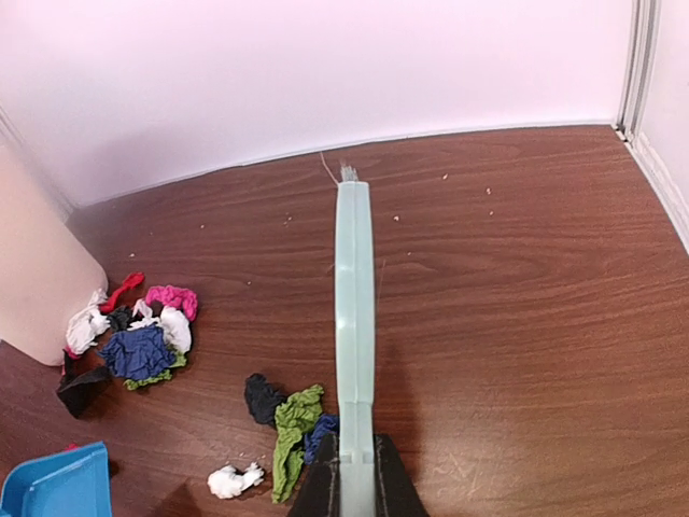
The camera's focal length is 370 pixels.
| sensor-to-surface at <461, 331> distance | 304 millimetres |
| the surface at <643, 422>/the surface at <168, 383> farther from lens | The surface at <168, 383> |
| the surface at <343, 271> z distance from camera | 93 millimetres |
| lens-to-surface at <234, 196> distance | 527 millimetres |
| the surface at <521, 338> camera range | 283 millimetres |
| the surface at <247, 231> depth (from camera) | 465 millimetres |
